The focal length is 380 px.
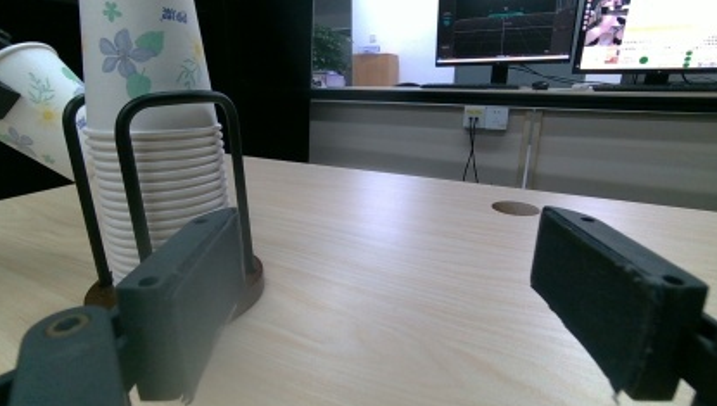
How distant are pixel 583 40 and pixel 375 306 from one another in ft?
5.739

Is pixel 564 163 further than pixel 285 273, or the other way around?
pixel 564 163

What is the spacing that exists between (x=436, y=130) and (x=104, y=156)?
1498 mm

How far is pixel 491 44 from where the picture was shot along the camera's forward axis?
67.81 inches

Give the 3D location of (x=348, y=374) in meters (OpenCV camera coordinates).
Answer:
(-0.005, 0.083, 0.181)

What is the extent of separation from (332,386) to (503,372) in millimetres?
83

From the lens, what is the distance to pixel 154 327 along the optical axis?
0.062 m

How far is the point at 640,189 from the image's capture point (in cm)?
130.8

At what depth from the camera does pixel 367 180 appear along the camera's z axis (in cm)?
52.4

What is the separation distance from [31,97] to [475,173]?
4.892 ft

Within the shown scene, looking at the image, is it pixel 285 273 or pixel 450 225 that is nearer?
pixel 285 273

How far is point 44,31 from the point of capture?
3.372 feet

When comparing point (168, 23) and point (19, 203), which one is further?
point (19, 203)

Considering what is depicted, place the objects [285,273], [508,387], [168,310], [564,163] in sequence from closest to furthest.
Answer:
1. [168,310]
2. [508,387]
3. [285,273]
4. [564,163]

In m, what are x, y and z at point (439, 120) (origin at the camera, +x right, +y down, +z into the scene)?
(0.339, -0.347, 1.569)

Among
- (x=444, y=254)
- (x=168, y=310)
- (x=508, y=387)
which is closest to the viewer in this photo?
(x=168, y=310)

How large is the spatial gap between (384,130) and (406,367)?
5.131ft

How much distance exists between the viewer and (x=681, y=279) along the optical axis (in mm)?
65

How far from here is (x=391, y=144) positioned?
1.697 meters

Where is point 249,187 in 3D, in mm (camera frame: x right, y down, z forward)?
(-142, -20, 488)

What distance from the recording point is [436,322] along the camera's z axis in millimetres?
220

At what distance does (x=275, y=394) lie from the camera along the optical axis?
0.169m

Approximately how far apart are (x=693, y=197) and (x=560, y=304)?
1568mm
